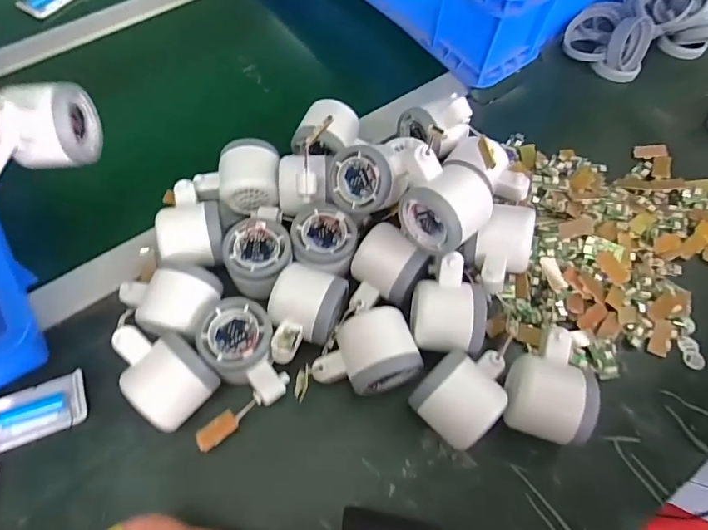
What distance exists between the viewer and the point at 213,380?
0.358m

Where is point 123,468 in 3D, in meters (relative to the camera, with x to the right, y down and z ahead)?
(-0.182, 0.161, 0.357)

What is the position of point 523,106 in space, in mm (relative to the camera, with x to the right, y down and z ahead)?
(197, -185, 551)

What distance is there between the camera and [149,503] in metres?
0.349

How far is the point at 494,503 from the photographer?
35.9cm

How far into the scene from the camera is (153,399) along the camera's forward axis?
33.2 cm

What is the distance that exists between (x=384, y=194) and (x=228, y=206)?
6.16 inches

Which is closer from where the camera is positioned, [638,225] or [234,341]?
[234,341]

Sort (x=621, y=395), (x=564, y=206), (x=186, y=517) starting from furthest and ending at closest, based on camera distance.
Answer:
(x=564, y=206) → (x=621, y=395) → (x=186, y=517)

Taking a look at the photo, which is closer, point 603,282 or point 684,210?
point 603,282

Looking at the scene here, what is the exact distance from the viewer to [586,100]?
0.563 metres

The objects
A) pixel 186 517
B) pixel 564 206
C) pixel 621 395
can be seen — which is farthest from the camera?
pixel 564 206

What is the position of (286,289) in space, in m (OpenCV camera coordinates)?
(-0.055, 0.020, 0.372)

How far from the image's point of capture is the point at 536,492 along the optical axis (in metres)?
0.365

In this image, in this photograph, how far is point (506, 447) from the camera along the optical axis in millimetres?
377

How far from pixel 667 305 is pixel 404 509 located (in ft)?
0.959

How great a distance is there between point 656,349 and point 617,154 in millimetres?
224

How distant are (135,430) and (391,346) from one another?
21.9 centimetres

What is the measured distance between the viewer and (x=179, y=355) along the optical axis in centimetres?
34.6

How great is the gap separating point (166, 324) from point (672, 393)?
0.426 metres

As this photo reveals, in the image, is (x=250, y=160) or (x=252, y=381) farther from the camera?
(x=250, y=160)

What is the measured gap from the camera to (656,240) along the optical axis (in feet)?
1.484

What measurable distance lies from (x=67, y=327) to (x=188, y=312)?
0.131 meters
